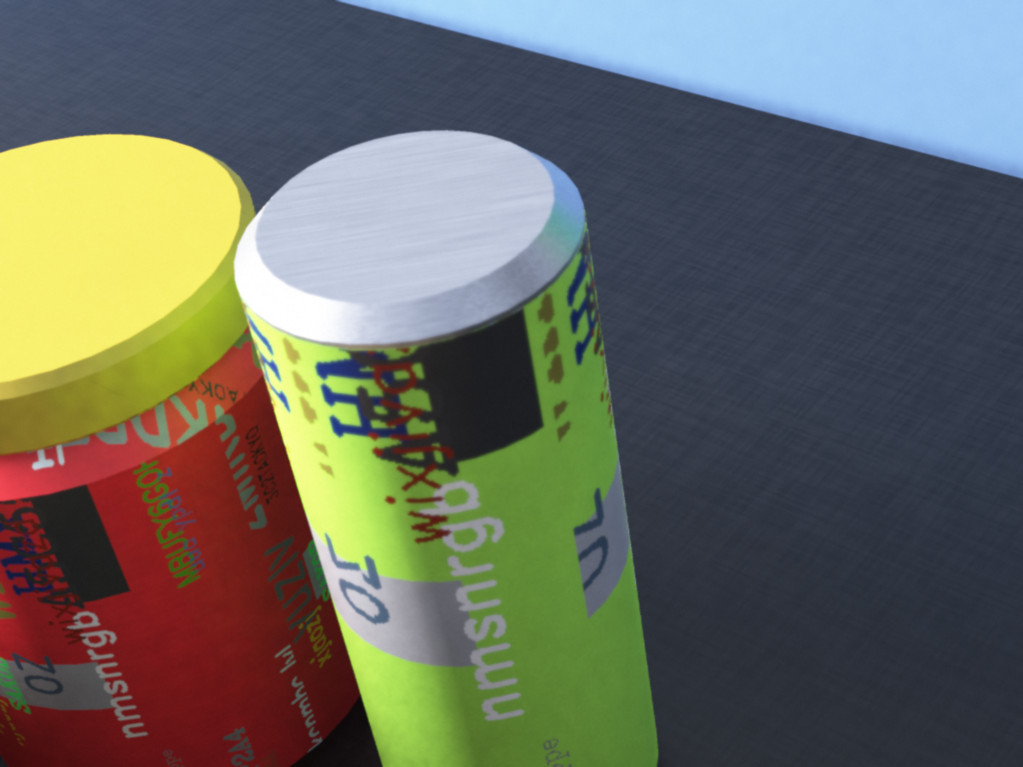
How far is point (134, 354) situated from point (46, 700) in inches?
3.08

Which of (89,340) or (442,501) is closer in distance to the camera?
(442,501)

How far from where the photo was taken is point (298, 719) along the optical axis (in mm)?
332

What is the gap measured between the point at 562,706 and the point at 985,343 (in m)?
0.180

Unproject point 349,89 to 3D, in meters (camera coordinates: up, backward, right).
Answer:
(0.098, -0.560, -0.054)

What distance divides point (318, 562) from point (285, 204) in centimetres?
9.1

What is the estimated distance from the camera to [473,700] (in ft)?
0.917

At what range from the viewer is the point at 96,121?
1.860 ft

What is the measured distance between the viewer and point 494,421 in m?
0.244

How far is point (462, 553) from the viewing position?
0.258 m

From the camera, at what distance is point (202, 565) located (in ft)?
0.977

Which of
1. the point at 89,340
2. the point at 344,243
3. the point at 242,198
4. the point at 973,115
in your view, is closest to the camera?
the point at 344,243

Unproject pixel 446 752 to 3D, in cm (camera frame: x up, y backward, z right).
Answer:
(-6.4, -29.0, -1.1)

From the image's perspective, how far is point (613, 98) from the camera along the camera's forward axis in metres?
0.530

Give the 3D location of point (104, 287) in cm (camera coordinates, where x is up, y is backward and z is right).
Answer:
(1.6, -28.5, -6.9)

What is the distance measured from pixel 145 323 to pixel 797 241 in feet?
0.755

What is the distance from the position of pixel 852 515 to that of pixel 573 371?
0.145 m

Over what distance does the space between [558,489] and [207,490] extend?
68mm

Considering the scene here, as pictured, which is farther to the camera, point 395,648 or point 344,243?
point 395,648

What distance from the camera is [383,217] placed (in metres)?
0.249

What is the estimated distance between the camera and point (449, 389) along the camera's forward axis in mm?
238

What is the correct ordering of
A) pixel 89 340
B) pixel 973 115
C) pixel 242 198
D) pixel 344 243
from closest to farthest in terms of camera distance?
pixel 344 243, pixel 89 340, pixel 242 198, pixel 973 115

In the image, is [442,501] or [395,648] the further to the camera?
[395,648]
